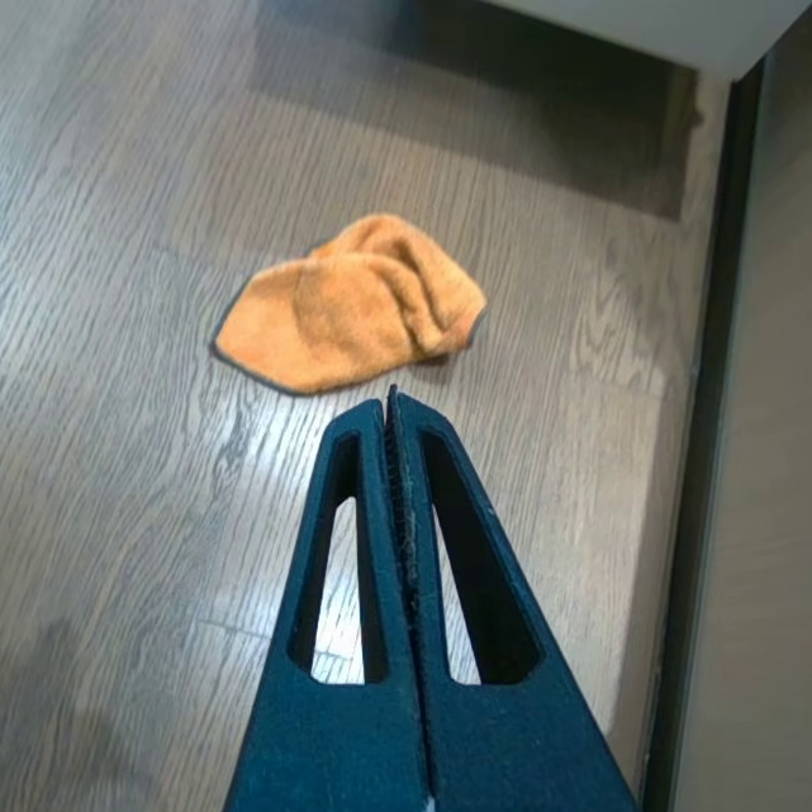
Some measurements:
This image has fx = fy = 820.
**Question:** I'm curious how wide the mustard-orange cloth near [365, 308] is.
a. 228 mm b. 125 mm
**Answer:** b

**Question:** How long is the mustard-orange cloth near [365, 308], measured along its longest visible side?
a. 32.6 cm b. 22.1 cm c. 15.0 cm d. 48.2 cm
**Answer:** b

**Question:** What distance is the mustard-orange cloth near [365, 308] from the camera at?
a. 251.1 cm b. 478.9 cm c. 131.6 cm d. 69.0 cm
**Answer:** d

